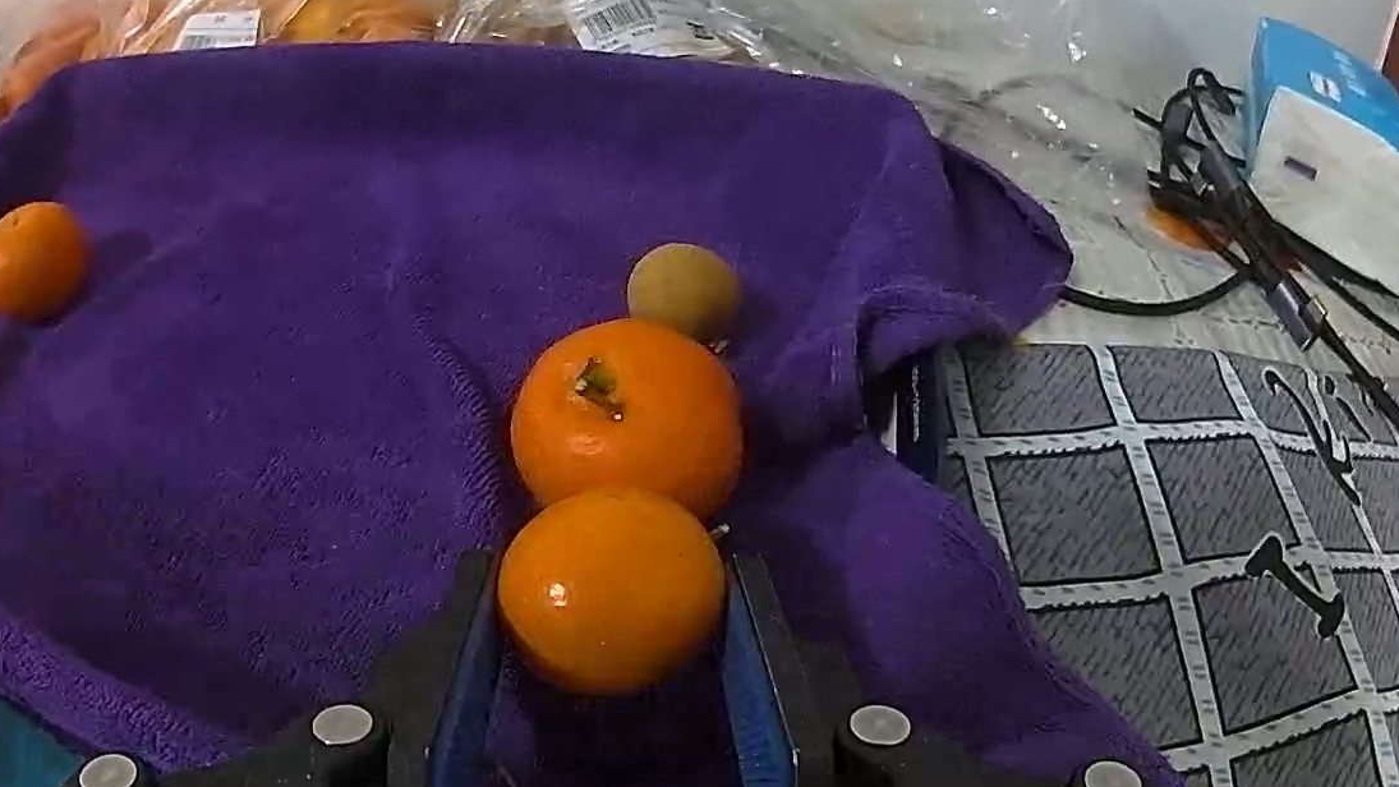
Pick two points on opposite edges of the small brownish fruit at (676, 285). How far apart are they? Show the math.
Actual span ~ 2.5 cm
Endpoints: (632, 269), (737, 308)
Span in the image = sqrt((737 - 632)**2 + (308 - 269)**2) = 112 px
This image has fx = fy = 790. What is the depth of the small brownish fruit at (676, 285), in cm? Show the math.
Distance from the camera = focal length * actual span / span in the image = 790 * 2.5 / 112 = 17.6 cm
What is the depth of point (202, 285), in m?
0.202
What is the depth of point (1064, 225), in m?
0.216
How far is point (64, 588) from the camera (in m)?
0.137
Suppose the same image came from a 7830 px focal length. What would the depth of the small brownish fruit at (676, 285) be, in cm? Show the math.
Distance from the camera = focal length * actual span / span in the image = 7830 * 2.5 / 112 = 174.8 cm
